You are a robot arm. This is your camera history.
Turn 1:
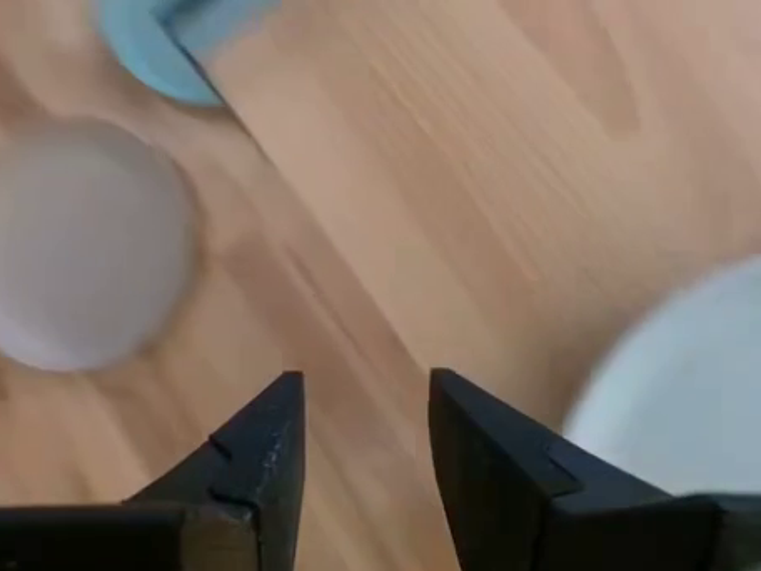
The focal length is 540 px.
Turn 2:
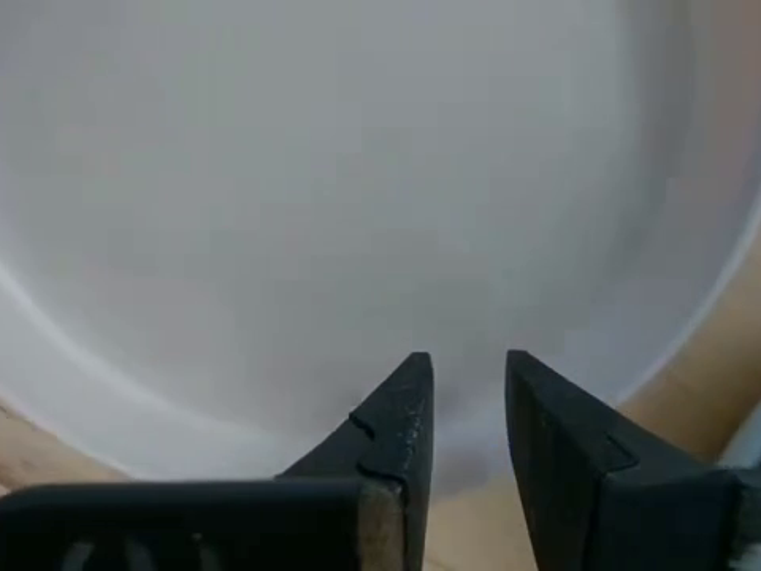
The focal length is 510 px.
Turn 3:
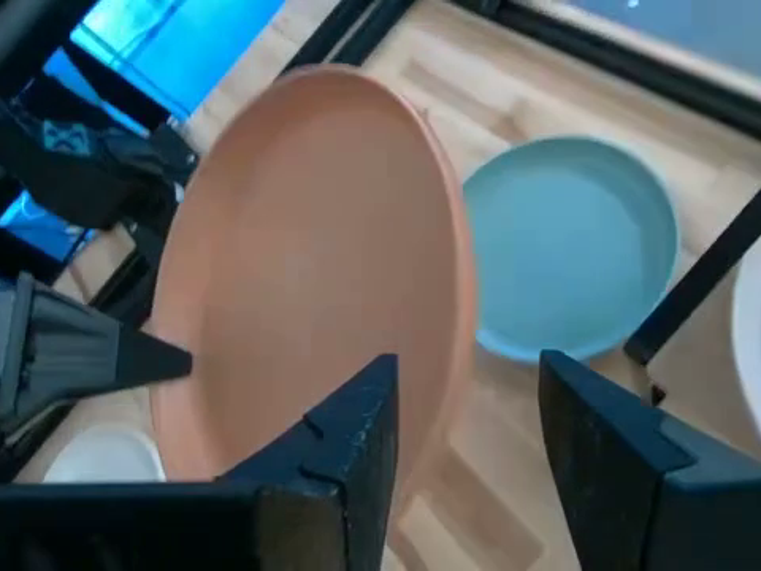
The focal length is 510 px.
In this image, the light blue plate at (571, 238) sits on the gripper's right.
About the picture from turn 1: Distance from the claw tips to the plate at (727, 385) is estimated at 17.1 cm.
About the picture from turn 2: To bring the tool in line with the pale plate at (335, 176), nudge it left.
